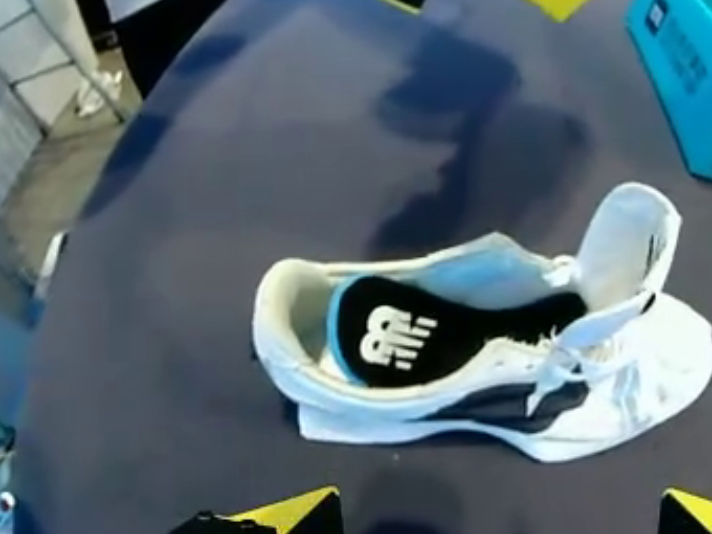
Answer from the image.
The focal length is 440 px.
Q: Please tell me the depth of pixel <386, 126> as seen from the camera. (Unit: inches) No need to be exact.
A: 16 in
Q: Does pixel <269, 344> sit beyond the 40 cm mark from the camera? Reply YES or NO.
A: NO
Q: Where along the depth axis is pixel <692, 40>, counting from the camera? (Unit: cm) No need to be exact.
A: 35 cm
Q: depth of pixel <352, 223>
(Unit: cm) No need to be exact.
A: 35 cm
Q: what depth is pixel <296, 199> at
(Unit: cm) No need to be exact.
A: 37 cm
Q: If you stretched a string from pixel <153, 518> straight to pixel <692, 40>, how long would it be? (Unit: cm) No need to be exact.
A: 67 cm
